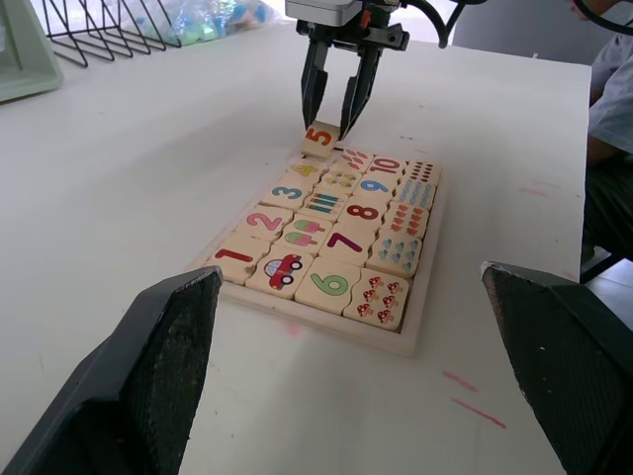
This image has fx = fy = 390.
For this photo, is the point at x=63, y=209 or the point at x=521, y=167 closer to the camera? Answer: the point at x=63, y=209
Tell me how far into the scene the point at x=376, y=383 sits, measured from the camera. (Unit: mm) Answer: 168 millimetres
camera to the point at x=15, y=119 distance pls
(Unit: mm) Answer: 361 millimetres
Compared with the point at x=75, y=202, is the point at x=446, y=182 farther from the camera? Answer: yes
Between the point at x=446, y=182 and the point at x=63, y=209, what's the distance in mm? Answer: 276 millimetres
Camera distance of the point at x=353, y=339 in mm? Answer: 185 millimetres
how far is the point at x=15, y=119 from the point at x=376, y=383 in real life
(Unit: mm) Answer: 402 millimetres
